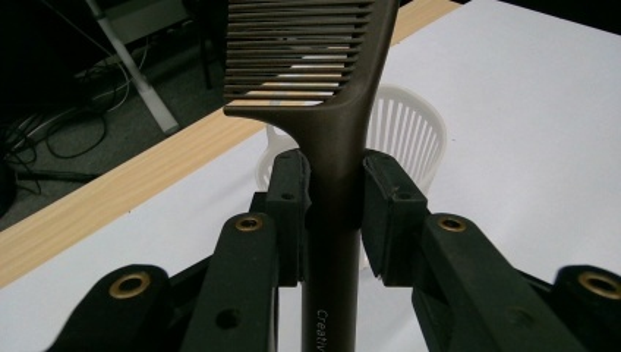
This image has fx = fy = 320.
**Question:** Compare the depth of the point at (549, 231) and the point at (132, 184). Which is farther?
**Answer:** The point at (132, 184)

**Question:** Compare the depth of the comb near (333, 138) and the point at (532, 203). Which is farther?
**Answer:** The point at (532, 203)

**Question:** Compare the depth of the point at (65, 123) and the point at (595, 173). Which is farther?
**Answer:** The point at (65, 123)

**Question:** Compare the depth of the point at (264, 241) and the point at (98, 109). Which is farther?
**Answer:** The point at (98, 109)

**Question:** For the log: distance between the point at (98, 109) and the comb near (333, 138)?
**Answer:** Approx. 180.1 cm

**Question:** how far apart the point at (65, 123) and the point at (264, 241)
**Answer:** Approx. 188.2 cm

